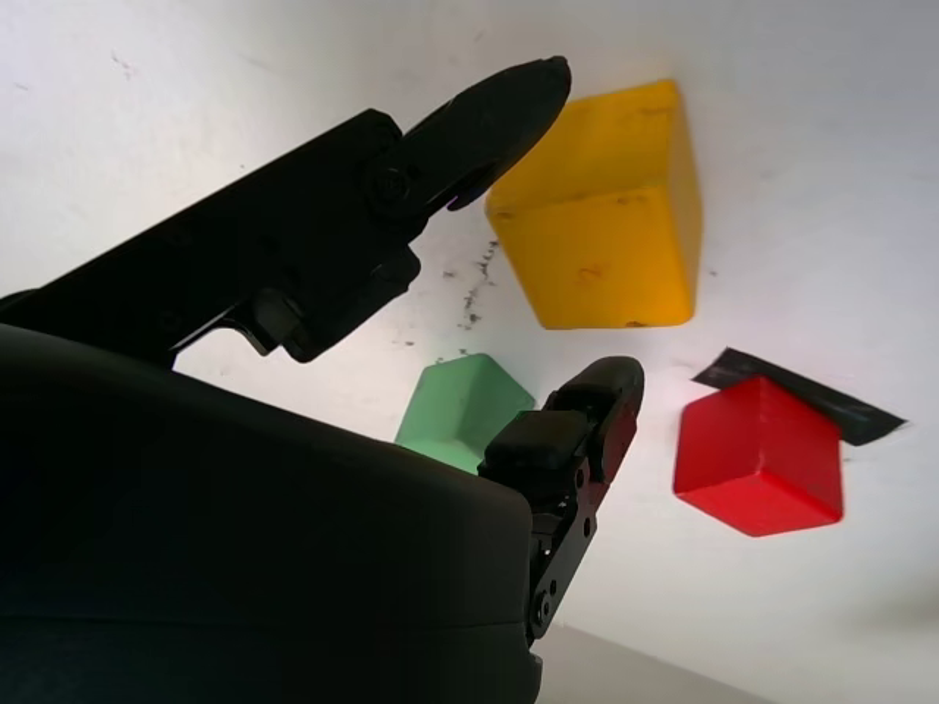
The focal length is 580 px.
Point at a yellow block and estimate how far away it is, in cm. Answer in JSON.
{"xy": [600, 204], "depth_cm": 13.7}
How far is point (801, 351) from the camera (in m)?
0.226
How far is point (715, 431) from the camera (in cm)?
24.9
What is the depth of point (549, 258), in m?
0.156
